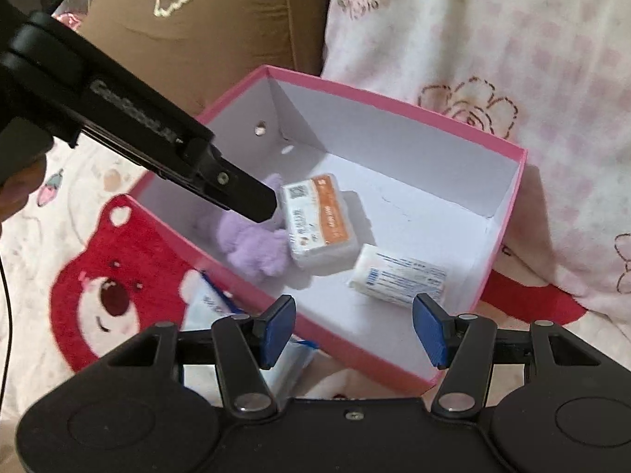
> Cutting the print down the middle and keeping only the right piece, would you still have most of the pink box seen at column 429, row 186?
yes
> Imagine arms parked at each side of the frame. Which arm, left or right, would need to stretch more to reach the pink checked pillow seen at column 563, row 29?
left
